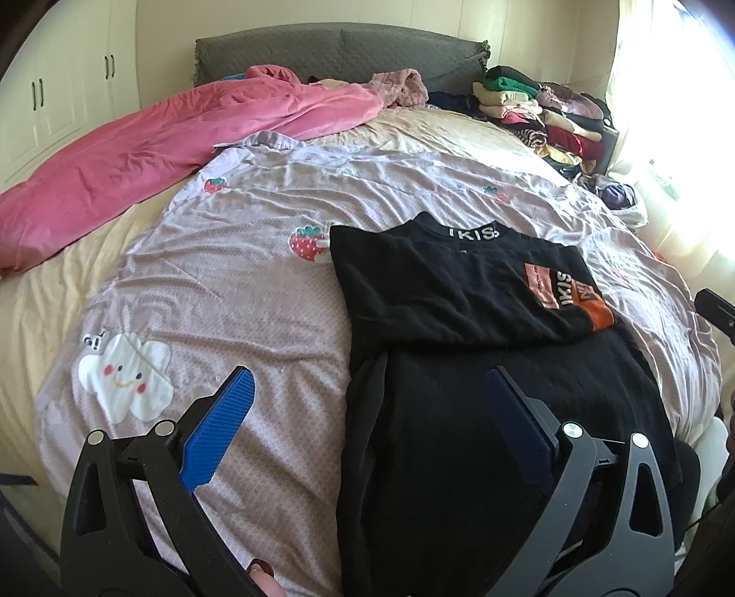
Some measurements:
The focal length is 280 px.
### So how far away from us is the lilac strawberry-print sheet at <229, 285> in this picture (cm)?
29.0 centimeters.

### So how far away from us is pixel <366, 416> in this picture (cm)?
18.1 centimeters.

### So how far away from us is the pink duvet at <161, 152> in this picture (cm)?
51.1 centimeters.

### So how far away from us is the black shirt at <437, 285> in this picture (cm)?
28.3 centimeters.

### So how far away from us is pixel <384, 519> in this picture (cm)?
14.5 centimeters.

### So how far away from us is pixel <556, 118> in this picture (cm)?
122.9 centimeters.

